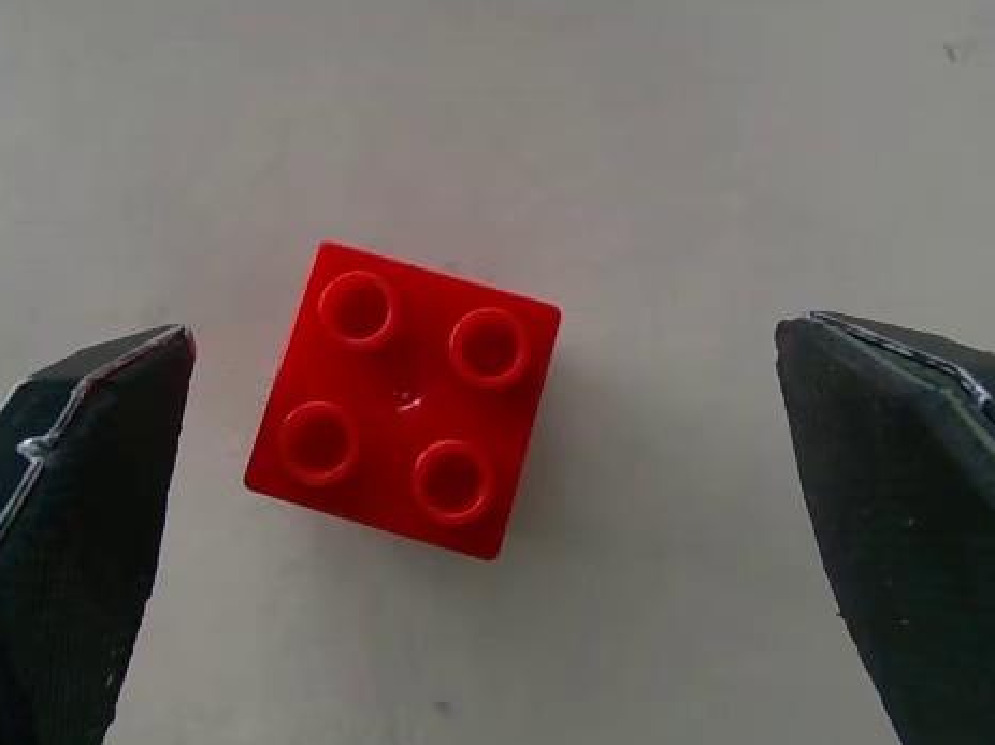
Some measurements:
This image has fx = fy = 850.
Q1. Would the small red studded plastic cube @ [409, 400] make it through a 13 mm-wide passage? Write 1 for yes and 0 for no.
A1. 0

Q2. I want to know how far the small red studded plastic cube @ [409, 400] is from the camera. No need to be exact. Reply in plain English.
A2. The range from the camera to the small red studded plastic cube @ [409, 400] is 10 cm.

